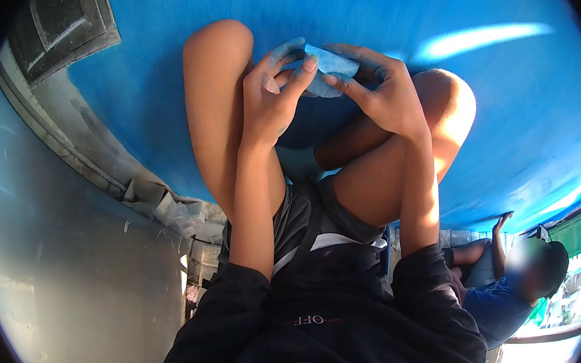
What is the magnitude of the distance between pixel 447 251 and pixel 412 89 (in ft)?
3.98

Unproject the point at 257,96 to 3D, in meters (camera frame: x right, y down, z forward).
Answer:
(-0.037, -0.097, 0.224)

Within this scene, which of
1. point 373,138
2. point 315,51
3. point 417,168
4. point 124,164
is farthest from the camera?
point 124,164

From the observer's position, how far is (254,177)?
10.69 inches

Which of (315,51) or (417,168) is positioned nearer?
(315,51)

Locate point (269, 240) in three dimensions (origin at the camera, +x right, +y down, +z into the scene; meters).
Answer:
(-0.034, 0.094, 0.329)

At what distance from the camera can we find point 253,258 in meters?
0.32

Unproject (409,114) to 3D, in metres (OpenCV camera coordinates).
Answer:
(0.132, -0.076, 0.201)

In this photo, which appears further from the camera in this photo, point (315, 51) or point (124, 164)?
point (124, 164)

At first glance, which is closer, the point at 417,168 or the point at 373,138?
the point at 417,168

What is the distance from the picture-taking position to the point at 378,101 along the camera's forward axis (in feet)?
0.67

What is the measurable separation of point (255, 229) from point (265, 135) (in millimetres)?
145

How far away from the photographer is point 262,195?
0.30m

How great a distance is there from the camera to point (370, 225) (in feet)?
1.27

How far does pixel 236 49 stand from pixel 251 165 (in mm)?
149

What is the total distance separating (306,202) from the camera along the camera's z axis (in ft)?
1.35

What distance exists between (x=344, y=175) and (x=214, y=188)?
24.3 cm

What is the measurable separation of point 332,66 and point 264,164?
15.1cm

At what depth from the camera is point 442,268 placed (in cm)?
25.5

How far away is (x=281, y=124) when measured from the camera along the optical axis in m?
0.23

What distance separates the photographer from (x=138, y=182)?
95.1 centimetres

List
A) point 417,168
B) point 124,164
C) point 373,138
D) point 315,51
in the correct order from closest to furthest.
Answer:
point 315,51 → point 417,168 → point 373,138 → point 124,164

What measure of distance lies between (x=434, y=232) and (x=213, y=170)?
36.3 centimetres
